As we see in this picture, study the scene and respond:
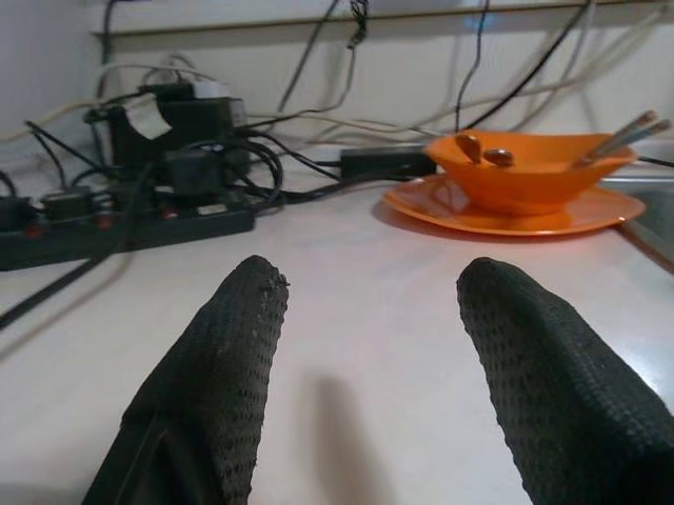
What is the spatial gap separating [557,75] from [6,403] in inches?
25.44

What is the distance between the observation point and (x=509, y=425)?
0.253 feet

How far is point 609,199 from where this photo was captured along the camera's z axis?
0.40 m

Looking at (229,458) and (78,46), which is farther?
(78,46)

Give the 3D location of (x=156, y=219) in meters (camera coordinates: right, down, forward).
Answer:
(-0.167, -0.034, 0.384)

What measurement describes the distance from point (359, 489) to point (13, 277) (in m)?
0.34

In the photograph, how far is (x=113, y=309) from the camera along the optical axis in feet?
0.92

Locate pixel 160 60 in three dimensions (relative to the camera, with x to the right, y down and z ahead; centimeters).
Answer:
(-27.4, -30.0, 64.1)

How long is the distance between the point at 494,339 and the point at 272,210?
0.40 meters

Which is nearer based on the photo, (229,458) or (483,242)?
(229,458)

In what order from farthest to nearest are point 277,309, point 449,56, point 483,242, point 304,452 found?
point 449,56 → point 483,242 → point 304,452 → point 277,309

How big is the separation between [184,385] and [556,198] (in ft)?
1.25

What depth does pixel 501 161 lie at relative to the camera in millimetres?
347

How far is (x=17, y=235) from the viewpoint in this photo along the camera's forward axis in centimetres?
35.1

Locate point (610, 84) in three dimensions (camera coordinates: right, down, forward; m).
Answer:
(0.357, -0.228, 0.555)

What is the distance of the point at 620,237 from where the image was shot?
355mm

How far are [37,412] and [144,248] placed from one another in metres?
0.21

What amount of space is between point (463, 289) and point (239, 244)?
307 millimetres

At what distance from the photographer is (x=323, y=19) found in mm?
559

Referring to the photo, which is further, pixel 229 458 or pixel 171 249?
pixel 171 249

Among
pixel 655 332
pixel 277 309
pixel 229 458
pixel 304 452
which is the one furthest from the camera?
pixel 655 332

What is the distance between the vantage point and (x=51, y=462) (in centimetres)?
17.4

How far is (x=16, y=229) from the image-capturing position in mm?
355
